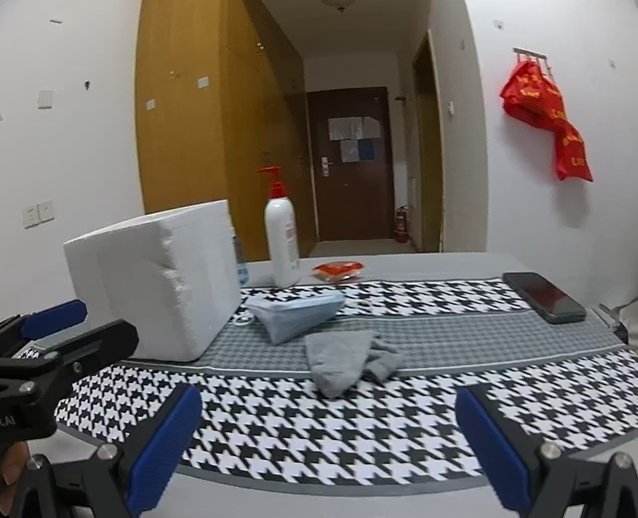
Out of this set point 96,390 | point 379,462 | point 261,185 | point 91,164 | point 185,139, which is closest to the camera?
point 379,462

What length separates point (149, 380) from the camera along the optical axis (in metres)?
0.277

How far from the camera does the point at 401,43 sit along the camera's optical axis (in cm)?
281.3

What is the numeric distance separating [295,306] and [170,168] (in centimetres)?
154.4

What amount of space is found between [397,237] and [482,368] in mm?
3654

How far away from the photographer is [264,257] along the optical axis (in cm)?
204.6

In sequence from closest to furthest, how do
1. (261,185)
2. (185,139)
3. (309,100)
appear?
(185,139), (261,185), (309,100)

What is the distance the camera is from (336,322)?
37.0cm

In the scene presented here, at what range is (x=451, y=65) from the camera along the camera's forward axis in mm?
1435

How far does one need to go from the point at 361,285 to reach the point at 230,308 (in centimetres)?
20.5

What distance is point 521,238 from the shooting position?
1248 millimetres

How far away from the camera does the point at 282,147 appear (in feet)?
8.425

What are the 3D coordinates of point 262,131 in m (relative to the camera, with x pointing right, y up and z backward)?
(-0.402, 0.921, -2.037)

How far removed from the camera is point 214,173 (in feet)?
4.910

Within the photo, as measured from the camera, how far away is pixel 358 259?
0.616 meters

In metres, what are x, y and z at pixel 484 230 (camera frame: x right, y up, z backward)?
(0.791, 0.155, -1.311)

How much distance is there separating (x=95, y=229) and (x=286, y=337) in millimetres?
1402

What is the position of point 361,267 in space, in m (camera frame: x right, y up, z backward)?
(0.072, -0.013, -0.511)

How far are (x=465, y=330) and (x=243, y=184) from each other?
162.4 cm

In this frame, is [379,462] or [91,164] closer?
[379,462]

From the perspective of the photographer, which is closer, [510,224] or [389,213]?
[510,224]

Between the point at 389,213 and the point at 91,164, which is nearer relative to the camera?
the point at 91,164

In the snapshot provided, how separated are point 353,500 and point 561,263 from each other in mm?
1664
